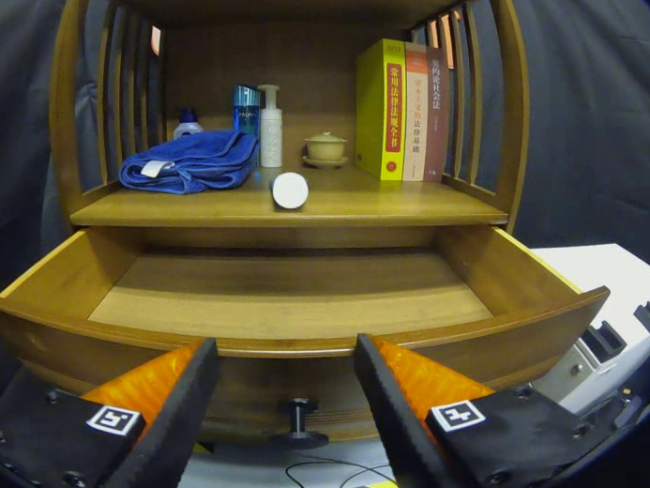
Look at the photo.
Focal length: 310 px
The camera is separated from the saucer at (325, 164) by 21.5 inches.
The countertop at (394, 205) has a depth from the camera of 13.9 inches.
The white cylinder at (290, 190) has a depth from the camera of 12.1 inches.
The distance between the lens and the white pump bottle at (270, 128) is 20.8 inches.
